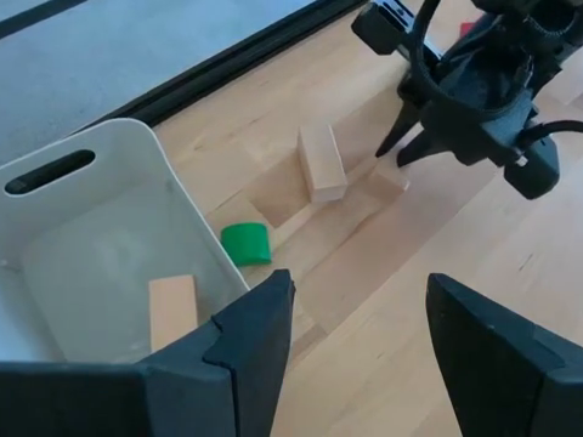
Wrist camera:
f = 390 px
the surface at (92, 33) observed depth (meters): 1.39
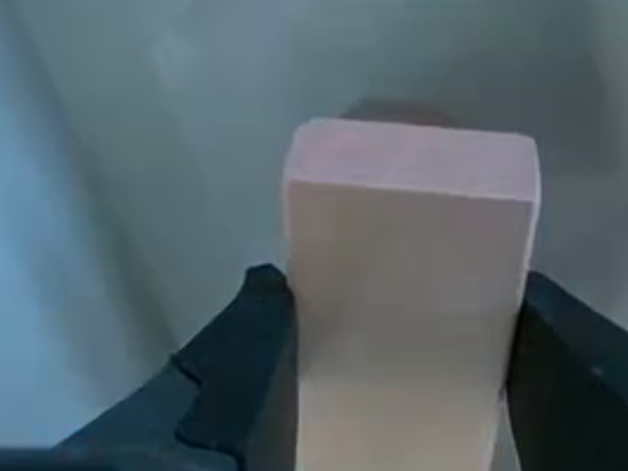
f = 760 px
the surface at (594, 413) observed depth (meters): 0.07
